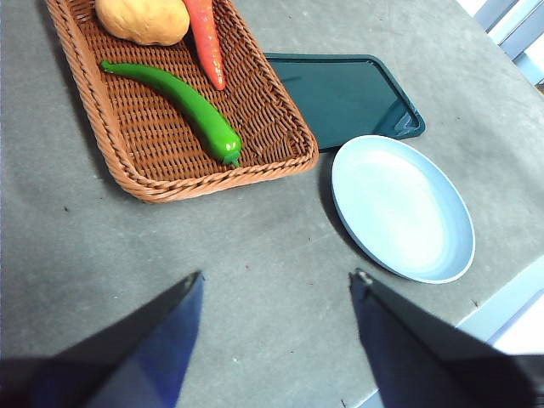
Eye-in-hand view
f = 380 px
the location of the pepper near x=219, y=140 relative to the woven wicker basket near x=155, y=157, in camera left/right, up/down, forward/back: 58 millimeters to the right, 16 millimeters up and 3 millimeters forward
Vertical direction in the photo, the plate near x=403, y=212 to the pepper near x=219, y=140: up.
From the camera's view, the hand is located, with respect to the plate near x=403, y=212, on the left.
